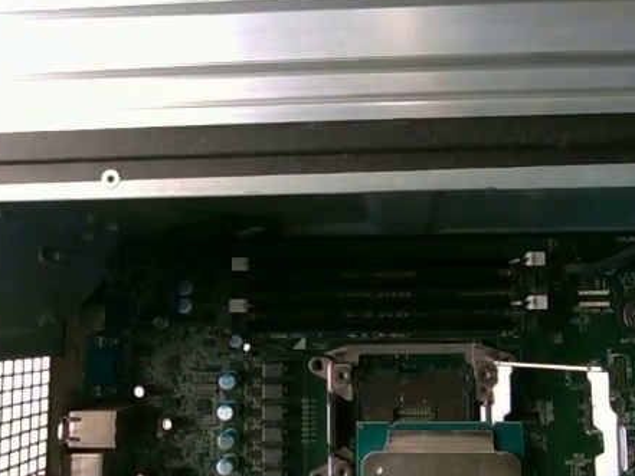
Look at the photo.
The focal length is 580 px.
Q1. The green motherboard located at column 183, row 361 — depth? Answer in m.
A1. 0.296 meters

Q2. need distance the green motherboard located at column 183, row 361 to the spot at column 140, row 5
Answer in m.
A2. 0.208 meters

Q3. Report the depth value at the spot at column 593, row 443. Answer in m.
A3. 0.261 meters

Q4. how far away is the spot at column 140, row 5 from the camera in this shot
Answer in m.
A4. 0.346 meters

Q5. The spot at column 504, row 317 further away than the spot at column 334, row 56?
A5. no

